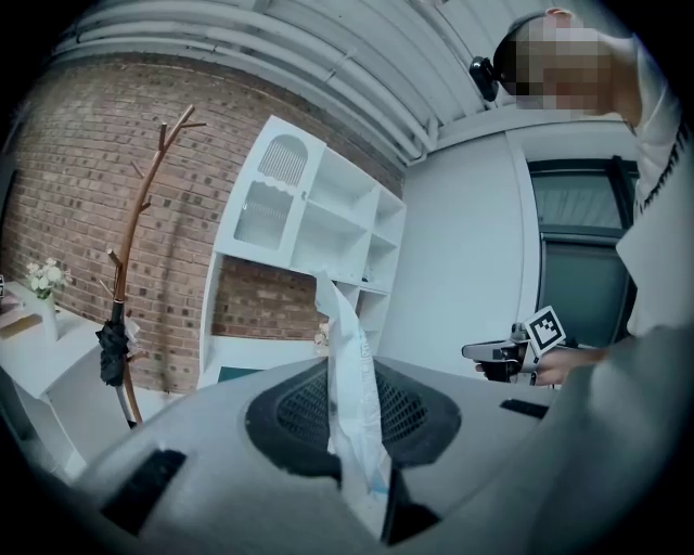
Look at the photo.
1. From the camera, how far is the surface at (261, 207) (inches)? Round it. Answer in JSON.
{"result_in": 23}
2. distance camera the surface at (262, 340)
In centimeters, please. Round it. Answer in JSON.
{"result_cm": 86}
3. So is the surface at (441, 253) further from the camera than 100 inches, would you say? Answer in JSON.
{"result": false}
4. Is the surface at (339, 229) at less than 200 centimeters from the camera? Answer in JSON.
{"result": true}
